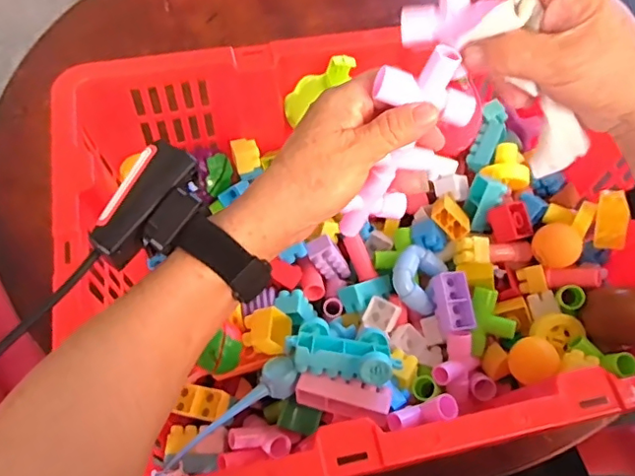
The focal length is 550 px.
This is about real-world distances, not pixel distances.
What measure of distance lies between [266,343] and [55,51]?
1.636 feet

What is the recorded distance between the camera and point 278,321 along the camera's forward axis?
0.439m

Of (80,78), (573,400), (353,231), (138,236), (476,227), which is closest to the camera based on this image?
(138,236)

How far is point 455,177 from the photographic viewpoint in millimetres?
501

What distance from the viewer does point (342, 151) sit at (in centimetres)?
30.1

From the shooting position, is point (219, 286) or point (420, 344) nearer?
point (219, 286)

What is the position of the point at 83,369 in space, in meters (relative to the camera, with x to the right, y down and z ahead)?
(-0.111, 0.062, 0.257)

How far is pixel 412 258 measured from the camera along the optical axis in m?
0.462

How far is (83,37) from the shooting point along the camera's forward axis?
0.702 meters

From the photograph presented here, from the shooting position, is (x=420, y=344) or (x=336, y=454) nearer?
(x=336, y=454)

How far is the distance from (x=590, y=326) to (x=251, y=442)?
0.284 meters

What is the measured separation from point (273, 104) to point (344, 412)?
276 mm

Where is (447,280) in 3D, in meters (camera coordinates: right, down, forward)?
(0.109, 0.036, 0.460)

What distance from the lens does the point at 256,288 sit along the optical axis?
312mm

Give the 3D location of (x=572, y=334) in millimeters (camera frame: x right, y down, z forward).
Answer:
(204, 77, 437)

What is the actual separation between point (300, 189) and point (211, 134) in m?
0.249

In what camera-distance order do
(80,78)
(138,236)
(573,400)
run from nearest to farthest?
(138,236)
(573,400)
(80,78)

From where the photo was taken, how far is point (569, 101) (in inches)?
11.65

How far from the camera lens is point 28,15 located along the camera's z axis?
1.454 meters

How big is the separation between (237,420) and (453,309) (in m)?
0.203

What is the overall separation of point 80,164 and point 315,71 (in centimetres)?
21.1

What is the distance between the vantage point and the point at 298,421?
0.425 metres

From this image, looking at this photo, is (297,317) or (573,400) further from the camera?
(297,317)
